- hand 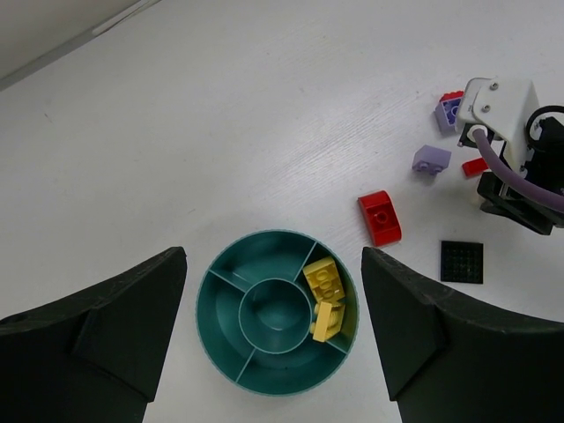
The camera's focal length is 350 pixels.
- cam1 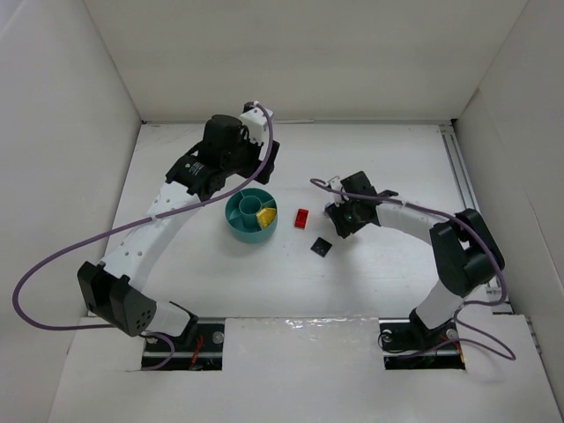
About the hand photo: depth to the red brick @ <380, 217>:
39.6cm
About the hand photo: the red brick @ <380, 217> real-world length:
6.1cm
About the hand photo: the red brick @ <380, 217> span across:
3.6cm
